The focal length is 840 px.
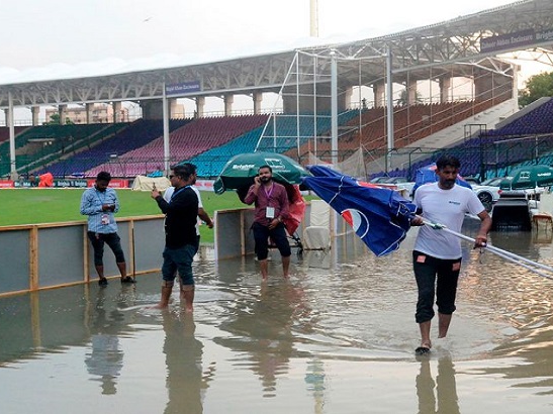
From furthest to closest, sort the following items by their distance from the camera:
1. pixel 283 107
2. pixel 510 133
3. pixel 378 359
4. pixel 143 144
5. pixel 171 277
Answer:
pixel 143 144, pixel 283 107, pixel 510 133, pixel 171 277, pixel 378 359

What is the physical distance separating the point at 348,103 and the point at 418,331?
56649 millimetres

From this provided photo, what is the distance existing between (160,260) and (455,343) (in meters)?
6.71

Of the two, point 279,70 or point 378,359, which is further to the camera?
point 279,70

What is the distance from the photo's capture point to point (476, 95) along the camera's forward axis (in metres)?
58.7

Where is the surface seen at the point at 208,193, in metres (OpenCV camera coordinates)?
(-3.61, -0.73, 44.90)

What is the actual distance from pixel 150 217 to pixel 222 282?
1861mm

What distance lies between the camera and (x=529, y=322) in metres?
8.59

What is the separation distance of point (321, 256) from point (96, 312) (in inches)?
253

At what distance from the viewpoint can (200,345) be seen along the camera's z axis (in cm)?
773

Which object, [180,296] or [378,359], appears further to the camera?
[180,296]

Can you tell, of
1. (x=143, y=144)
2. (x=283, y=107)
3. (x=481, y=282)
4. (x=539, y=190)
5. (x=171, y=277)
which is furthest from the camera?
(x=143, y=144)

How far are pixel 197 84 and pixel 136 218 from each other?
49.3 m

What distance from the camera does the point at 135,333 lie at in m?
8.30

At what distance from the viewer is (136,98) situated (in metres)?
65.0

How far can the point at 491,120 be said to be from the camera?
56461mm

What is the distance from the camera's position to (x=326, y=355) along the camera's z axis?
725 cm

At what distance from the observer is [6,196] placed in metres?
44.9

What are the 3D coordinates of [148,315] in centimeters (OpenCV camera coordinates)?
(-142, 120, 932)

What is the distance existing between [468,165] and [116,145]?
37.5 meters

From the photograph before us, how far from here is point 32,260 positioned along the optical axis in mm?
11233

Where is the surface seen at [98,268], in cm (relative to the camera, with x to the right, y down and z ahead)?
(-248, 85, 1175)

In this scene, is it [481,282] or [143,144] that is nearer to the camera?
[481,282]
